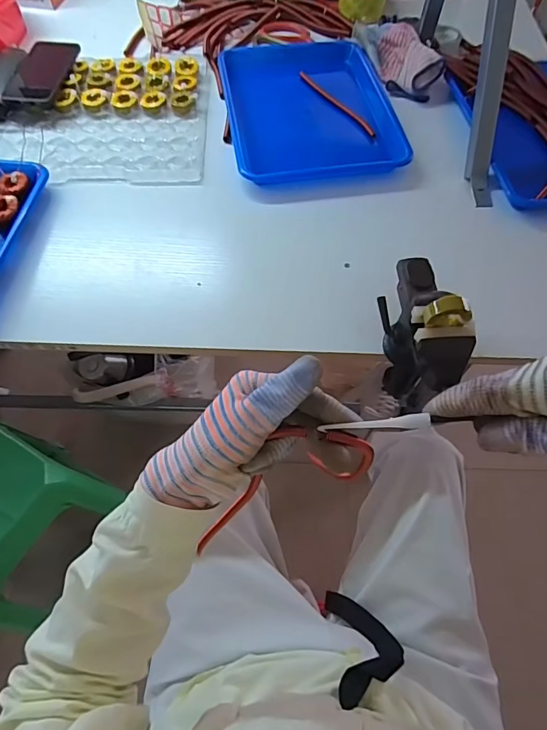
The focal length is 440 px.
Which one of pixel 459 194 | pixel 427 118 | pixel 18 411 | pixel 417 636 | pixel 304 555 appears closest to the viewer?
pixel 417 636

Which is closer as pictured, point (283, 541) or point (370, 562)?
point (370, 562)

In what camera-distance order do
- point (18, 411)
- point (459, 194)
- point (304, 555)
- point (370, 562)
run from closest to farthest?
1. point (370, 562)
2. point (459, 194)
3. point (304, 555)
4. point (18, 411)

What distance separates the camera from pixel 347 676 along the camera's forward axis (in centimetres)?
40.4

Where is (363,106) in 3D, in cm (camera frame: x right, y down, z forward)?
(14.2, -40.6, 68.7)

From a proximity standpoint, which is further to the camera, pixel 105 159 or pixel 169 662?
pixel 105 159

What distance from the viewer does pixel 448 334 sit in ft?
1.311

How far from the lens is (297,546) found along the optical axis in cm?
103.3

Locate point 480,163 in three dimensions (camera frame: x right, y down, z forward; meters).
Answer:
(0.288, -0.280, 0.607)

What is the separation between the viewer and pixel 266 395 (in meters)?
0.280

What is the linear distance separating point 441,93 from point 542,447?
684 mm

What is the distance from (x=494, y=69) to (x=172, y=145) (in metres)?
0.443

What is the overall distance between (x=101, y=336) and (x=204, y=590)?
342mm

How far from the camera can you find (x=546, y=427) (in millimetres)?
244

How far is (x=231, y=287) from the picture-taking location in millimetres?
545

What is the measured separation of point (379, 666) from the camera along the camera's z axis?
0.409m

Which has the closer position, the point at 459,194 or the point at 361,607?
the point at 361,607

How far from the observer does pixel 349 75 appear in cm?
72.2

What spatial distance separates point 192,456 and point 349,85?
0.690 m

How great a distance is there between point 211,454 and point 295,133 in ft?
1.872

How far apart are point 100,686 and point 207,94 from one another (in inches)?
30.83

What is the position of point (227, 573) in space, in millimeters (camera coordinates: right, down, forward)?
(-59, 265, 557)

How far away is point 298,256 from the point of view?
1.888 feet
